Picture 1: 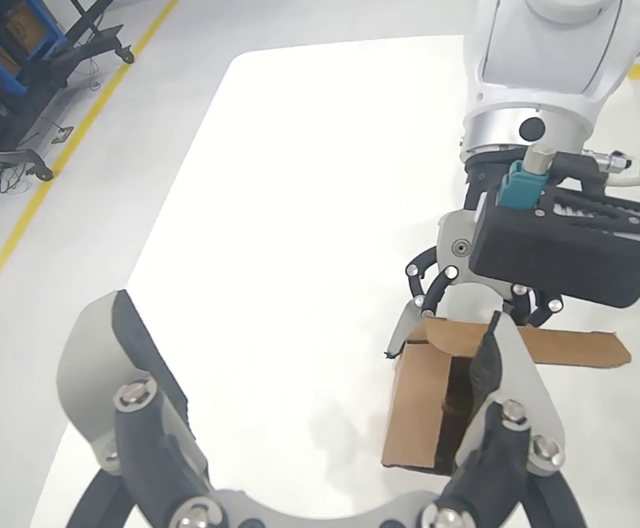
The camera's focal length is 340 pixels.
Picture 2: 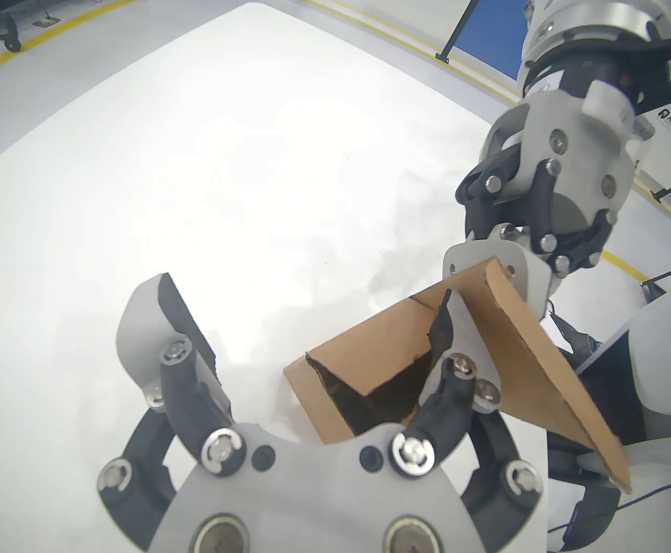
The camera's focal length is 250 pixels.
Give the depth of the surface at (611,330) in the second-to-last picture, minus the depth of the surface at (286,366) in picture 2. 8.7 centimeters
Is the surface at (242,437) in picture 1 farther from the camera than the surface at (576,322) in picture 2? No
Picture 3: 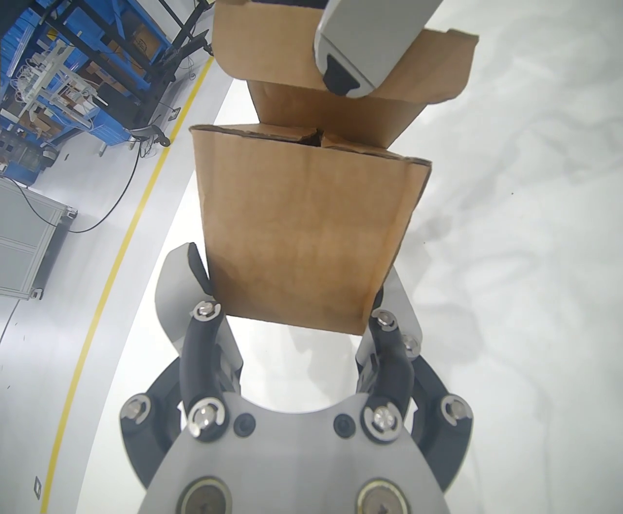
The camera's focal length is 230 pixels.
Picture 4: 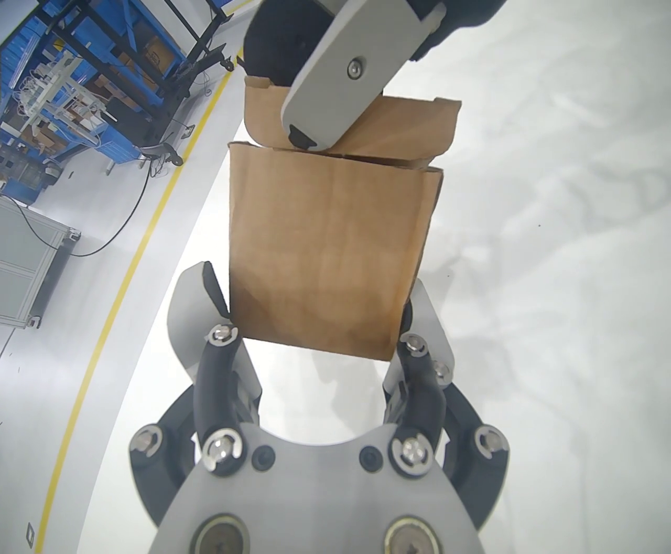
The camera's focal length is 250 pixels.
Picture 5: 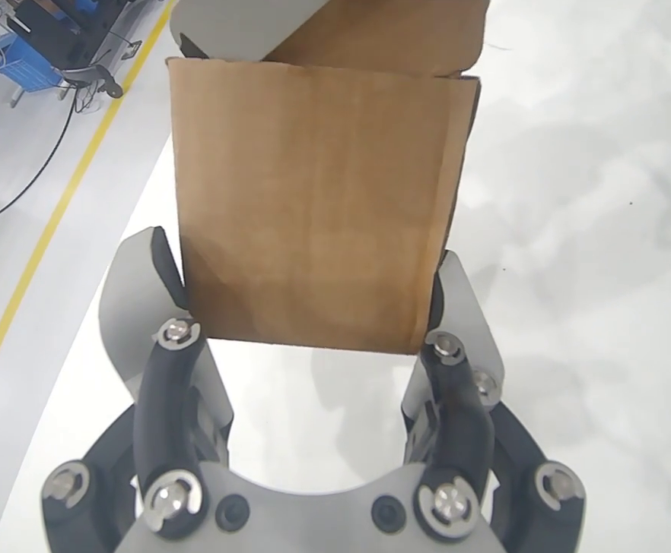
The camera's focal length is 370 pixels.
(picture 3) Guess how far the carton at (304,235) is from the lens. 9.7 centimeters
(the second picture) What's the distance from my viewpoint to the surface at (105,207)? 19.0 centimeters
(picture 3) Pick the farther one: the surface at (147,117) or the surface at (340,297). The surface at (147,117)
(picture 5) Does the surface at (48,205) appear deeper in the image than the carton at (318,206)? Yes
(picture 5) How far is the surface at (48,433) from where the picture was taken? 27.0 centimeters
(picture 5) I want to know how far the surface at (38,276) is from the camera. 148.9 centimeters
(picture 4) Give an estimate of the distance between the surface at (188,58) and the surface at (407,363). 351.1 centimeters
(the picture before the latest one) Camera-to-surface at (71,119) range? 243.1 centimeters
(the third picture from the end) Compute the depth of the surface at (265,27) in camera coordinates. 6.7 centimeters
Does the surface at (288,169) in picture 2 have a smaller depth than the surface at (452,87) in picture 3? No
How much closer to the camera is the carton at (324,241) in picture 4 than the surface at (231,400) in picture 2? 6.5 centimeters
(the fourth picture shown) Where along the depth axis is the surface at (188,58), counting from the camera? 237.7 centimeters
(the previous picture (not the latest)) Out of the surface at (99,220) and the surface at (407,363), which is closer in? The surface at (407,363)
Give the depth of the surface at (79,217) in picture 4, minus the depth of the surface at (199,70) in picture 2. 221.3 centimeters
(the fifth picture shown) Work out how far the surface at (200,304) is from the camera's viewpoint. 11.5 centimeters
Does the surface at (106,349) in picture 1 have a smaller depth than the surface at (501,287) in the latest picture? Yes
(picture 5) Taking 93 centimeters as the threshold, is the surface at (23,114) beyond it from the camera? Yes
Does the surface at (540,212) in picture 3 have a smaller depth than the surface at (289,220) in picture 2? Yes
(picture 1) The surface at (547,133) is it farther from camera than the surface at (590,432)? No
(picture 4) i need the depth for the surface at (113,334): 148.0 centimeters
